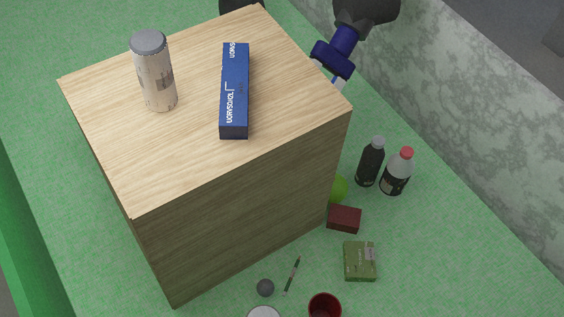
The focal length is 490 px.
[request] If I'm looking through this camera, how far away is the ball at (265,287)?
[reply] 1041 millimeters
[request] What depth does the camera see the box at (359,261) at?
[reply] 1095 millimeters
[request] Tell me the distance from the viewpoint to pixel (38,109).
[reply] 1319 millimeters
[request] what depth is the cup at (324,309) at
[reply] 1054 millimeters
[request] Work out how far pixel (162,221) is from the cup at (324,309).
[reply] 479 millimeters
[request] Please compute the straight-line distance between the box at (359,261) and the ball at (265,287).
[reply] 219 millimeters
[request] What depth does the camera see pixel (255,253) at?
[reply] 1064 millimeters
